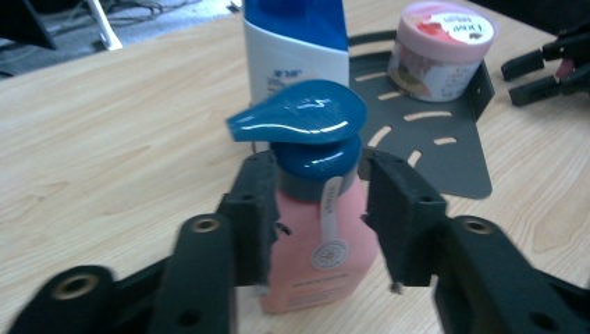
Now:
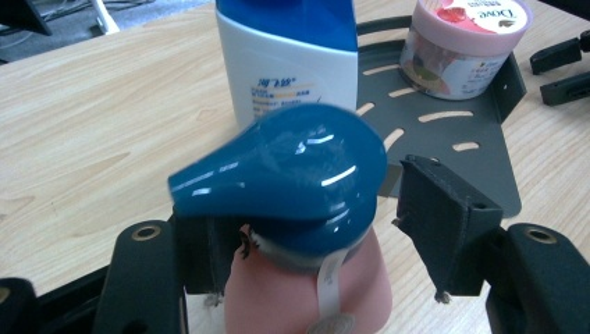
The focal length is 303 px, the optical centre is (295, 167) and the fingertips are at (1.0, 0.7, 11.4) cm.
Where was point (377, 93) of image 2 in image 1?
[368, 97]
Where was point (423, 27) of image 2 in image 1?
[406, 39]
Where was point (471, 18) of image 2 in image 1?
[446, 31]
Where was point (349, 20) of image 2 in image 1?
[342, 25]
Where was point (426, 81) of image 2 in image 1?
[410, 86]
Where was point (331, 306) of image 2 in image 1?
[331, 233]
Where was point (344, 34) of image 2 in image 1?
[338, 36]
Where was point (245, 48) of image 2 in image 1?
[265, 46]
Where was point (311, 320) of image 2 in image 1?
[315, 244]
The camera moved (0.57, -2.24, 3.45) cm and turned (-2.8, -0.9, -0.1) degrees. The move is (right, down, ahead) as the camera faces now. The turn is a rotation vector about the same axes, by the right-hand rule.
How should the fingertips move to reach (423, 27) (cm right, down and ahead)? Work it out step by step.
Same point in image 1: (406, 39)
Lens distortion: small
Without the rotation = (406, 39) rotated by (2.8, 0.9, 0.1) degrees = (414, 21)
Parallax in x = 414 - 423 = -9 px, too small to triangulate
Depth by eye ≈ 26.5 cm
Right of the camera ≈ 11.3 cm
Down from the camera ≈ -12.4 cm
Offset = (right, down, depth) - fingertips = (11.3, -12.4, 26.5) - (1.0, 0.7, 11.4) = (10.3, -13.1, 15.1) cm
Would the fingertips close on that exact spot? no
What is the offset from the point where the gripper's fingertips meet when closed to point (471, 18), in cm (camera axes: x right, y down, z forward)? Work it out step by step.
Same point in image 1: (446, 31)
Lens distortion: small
Without the rotation = (446, 31) rotated by (2.8, 0.9, 0.1) degrees = (456, 12)
Parallax in x = 456 - 471 = -15 px
Pixels from centre = 456 - 295 = 161 px
Depth = (focal length * move right - pixels from centre * move ahead) / parallax = (303 * 0.57 - 161 * 3.45) / (-15) = (172.71 - 555.45) / (-15) = -382.74 / (-15) = 25.5 cm
Right of the camera ≈ 15.0 cm
Down from the camera ≈ -12.7 cm
Offset = (right, down, depth) - fingertips = (15.0, -12.7, 25.5) - (1.0, 0.7, 11.4) = (14.0, -13.4, 14.1) cm
Would the fingertips close on that exact spot? no
